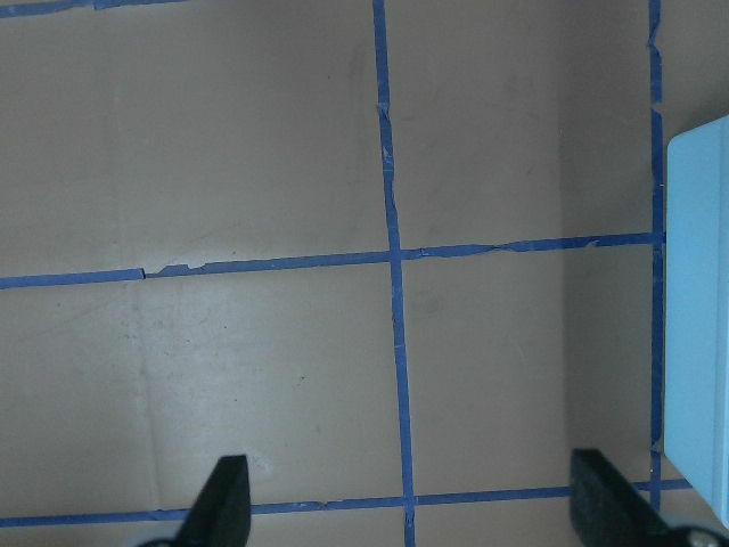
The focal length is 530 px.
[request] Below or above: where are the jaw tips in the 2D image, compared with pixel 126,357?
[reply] In the 2D image, the jaw tips are below pixel 126,357.
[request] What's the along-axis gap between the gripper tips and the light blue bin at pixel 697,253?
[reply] I'd say 28.0 cm.
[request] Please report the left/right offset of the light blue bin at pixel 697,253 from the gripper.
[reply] That's 25.8 cm to the right.
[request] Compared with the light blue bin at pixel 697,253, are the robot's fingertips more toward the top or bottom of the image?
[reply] The robot's fingertips are nearer the bottom of the image than the light blue bin at pixel 697,253.
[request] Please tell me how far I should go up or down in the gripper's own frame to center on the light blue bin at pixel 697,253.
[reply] The gripper should go 4.4 cm up.
